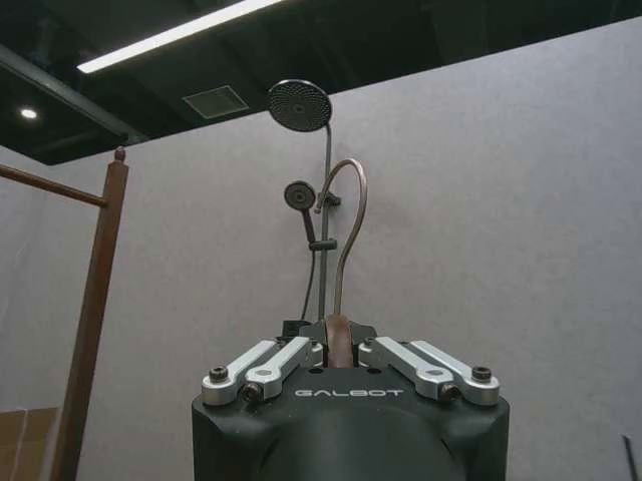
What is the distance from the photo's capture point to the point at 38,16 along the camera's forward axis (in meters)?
3.838

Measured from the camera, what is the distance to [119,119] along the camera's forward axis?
14.848 feet

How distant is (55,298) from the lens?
218.0 cm

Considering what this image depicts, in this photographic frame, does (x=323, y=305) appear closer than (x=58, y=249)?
Yes

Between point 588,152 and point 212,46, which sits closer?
point 588,152

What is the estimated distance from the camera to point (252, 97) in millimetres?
4316

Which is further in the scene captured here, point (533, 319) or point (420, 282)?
point (420, 282)

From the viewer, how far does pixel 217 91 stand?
4.237 metres

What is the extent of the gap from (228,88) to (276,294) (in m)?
3.297

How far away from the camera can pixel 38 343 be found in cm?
213.6

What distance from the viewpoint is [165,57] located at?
3.794m

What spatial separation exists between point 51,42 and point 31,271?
2.922 m

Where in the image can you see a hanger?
(339,343)

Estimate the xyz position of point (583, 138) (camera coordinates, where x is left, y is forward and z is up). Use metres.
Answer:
(-0.866, 1.253, 0.336)

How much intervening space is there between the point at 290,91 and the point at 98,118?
3898mm

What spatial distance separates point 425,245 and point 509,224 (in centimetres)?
27.5

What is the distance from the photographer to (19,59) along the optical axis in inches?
141.25

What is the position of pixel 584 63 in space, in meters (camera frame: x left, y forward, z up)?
(-0.912, 1.315, 0.607)
